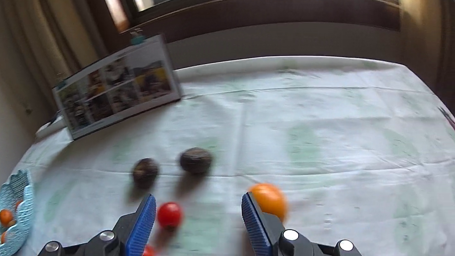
When you look at this picture and think about how far things are from the camera, which would you say is nearer, the large orange @ [270, 199] or the small brown fruit @ [196, 160]?
Answer: large orange
